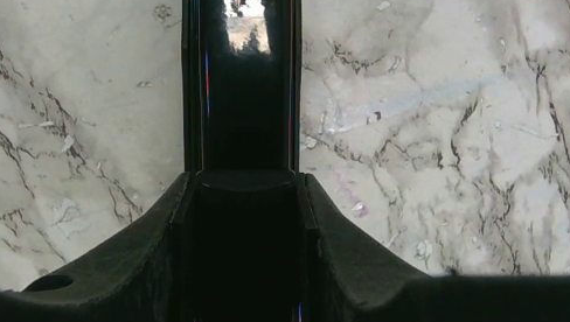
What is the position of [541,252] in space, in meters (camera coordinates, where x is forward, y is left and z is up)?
(0.218, -0.107, -0.038)

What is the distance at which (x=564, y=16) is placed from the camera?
0.18 metres

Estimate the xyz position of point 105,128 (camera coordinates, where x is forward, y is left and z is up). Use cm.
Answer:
(17.6, 6.3, 1.1)

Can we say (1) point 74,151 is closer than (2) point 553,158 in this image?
Yes

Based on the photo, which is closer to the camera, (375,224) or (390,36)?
(390,36)

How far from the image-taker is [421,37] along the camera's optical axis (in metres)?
0.18

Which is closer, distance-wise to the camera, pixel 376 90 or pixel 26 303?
pixel 26 303

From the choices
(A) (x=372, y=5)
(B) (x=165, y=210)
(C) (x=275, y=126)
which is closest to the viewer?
(B) (x=165, y=210)

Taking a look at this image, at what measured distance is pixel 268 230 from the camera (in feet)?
0.42

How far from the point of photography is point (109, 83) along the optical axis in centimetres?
17.1

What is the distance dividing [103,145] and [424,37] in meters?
0.12

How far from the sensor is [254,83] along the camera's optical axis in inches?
5.17

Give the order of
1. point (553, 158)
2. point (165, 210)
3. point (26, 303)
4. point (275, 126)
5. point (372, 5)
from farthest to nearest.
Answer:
point (553, 158), point (372, 5), point (275, 126), point (165, 210), point (26, 303)

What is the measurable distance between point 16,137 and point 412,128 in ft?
0.47

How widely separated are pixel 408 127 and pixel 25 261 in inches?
6.01

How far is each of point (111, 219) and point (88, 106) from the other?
0.144 feet

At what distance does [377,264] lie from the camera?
0.08m

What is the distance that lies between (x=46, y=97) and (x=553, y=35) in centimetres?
18.2

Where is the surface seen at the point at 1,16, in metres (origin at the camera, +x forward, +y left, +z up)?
(0.159, 0.093, 0.047)

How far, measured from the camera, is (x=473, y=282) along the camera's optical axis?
1.37 inches

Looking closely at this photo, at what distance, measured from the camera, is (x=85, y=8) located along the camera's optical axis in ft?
0.53

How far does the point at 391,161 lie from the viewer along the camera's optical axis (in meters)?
0.19
